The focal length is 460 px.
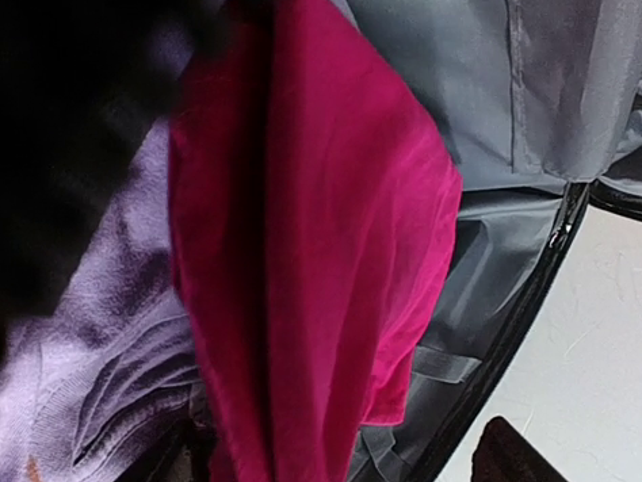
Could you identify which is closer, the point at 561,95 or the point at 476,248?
the point at 561,95

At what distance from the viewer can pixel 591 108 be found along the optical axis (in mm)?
198

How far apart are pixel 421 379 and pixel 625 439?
0.920 feet

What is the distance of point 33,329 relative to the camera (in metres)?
0.092

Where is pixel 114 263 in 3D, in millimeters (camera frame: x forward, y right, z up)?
(114, -55, -7)

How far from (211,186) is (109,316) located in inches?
1.91

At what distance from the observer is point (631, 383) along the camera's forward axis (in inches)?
16.15

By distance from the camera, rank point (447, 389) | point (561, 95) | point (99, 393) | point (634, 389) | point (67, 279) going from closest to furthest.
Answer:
point (67, 279)
point (99, 393)
point (561, 95)
point (447, 389)
point (634, 389)

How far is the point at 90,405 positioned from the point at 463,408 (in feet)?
0.982

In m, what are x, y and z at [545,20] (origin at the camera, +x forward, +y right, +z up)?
(0.163, 0.094, 0.091)

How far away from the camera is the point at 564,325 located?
453 mm

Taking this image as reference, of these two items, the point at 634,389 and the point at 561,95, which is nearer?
the point at 561,95

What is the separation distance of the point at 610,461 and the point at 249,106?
0.526 m

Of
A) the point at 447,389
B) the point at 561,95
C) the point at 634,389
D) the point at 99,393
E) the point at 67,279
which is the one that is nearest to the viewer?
the point at 67,279

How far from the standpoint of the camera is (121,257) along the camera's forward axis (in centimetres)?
11.6

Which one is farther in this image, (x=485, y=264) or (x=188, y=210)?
(x=485, y=264)

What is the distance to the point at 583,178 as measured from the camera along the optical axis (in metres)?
0.259

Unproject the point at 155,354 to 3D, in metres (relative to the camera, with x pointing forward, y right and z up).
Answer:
(0.165, -0.063, -0.043)

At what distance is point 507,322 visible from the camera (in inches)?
13.94

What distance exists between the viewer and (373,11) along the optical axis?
176mm

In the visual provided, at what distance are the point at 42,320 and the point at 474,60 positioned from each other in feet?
0.674

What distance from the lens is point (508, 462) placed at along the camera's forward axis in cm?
7.9

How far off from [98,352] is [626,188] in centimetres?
40.0
